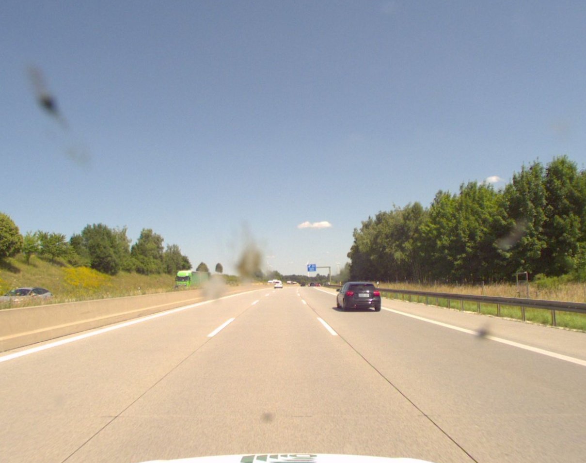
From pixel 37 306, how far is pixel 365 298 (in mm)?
13304

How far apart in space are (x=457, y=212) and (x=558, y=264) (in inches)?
531

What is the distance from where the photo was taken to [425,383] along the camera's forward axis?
6743 mm

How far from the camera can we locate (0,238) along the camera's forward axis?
57.9 meters

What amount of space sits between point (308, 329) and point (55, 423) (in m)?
9.86

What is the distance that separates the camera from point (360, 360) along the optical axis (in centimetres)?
865

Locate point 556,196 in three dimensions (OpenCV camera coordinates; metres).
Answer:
(22.38, -2.82, 41.77)

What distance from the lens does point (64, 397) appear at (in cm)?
591

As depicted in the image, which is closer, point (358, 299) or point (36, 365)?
point (36, 365)

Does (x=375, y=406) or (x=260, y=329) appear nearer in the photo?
(x=375, y=406)

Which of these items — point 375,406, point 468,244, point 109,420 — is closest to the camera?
point 109,420

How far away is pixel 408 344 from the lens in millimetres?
10747

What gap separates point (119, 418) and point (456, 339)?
9225mm

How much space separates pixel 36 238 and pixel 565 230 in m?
66.1

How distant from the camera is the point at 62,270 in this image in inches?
2957

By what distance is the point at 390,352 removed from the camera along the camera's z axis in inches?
381

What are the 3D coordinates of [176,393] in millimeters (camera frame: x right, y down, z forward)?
(-1601, 2178, 6148)

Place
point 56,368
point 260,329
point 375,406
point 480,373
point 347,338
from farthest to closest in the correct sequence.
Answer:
point 260,329, point 347,338, point 56,368, point 480,373, point 375,406

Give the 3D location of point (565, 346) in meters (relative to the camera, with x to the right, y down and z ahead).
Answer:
(5.99, 2.54, 10.46)

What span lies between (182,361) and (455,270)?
44708mm

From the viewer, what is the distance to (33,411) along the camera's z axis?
519 centimetres

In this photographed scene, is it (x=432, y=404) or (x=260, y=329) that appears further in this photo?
(x=260, y=329)

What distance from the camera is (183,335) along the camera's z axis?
12991 mm
